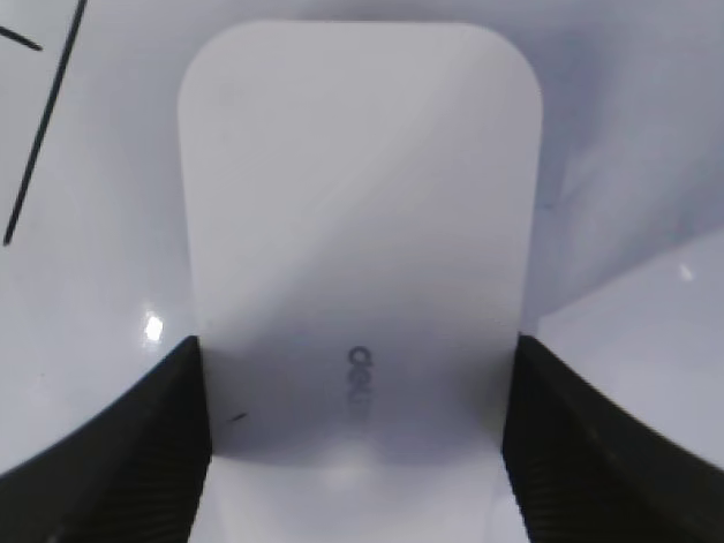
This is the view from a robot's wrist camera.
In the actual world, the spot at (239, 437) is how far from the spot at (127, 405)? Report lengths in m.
0.032 m
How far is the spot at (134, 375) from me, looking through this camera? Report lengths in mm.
162 mm
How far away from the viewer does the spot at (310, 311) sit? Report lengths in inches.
4.1 in
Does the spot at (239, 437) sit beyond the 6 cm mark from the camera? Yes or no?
Yes
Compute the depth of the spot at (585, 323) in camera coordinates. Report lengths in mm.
146 mm
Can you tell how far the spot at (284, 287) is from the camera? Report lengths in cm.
10.4 cm
